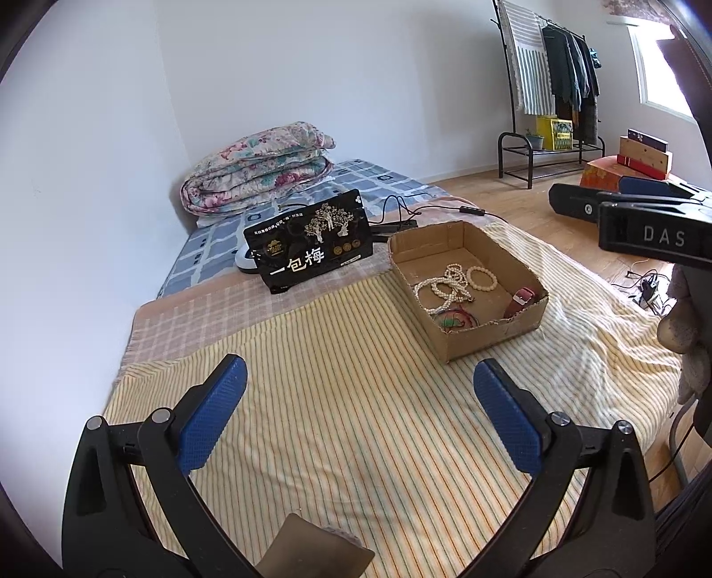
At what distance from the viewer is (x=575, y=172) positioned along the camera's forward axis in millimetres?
1805

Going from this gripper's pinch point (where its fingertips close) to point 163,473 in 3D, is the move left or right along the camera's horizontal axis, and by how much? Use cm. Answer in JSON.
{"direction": "left", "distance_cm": 4.6}

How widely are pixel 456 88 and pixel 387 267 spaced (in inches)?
73.70

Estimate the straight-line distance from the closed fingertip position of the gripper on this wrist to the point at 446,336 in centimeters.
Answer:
18.7

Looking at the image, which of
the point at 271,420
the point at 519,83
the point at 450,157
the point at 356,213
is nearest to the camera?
the point at 271,420

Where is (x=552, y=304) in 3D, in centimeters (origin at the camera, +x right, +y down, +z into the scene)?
(30.8, 3.8, 35.3)

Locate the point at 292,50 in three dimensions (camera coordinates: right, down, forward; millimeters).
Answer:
(-388, -1365, 1162)

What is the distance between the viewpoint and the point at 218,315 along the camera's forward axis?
1.645 feet

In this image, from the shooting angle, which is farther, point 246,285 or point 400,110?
point 400,110

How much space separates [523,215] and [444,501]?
1486 millimetres

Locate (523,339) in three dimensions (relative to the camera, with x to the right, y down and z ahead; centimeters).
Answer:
(22.8, 8.1, 32.0)

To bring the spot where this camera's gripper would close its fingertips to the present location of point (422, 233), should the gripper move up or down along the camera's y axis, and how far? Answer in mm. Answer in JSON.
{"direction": "up", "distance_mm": 124}

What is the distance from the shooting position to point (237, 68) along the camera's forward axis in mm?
1115

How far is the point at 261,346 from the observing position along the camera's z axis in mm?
409

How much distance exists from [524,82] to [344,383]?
84.88 inches

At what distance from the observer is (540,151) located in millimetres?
1564

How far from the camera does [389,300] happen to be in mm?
445

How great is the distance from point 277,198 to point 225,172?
0.273 m

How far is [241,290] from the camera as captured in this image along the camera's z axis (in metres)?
0.563

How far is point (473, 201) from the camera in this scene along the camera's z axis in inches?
60.22

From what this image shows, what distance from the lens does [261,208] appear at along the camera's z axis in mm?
1120

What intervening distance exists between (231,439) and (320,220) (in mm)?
398

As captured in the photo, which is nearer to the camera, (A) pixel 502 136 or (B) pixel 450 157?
(A) pixel 502 136

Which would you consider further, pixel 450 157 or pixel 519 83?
pixel 450 157

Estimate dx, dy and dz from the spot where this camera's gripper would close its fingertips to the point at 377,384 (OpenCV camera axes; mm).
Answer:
(25, 94, 190)

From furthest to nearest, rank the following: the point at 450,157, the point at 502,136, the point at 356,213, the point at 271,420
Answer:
the point at 450,157 → the point at 502,136 → the point at 356,213 → the point at 271,420

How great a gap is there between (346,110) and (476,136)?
1.079 metres
